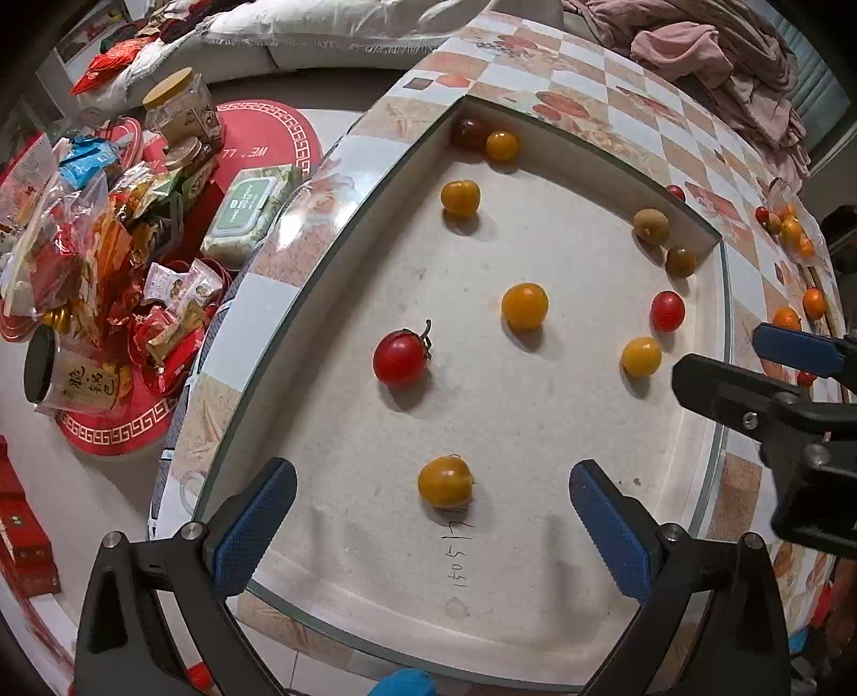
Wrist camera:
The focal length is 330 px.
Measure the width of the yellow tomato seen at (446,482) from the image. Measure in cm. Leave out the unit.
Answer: 2.2
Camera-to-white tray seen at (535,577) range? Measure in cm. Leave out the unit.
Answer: 12.7
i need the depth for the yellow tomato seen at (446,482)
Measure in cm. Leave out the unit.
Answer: 11.9
